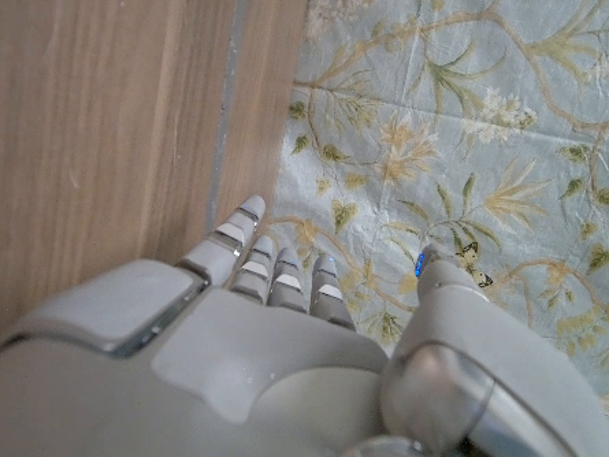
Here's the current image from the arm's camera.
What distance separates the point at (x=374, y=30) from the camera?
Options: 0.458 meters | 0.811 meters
0.458 meters
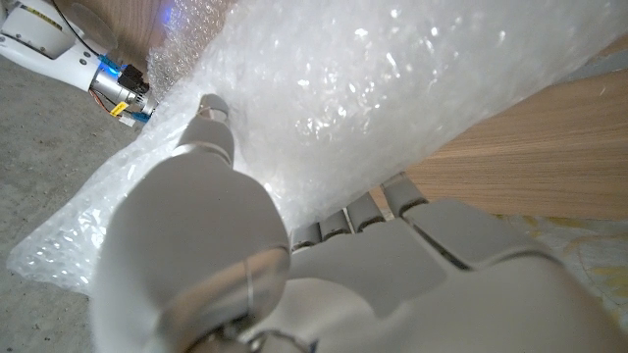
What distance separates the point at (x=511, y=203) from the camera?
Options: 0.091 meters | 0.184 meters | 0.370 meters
0.370 meters
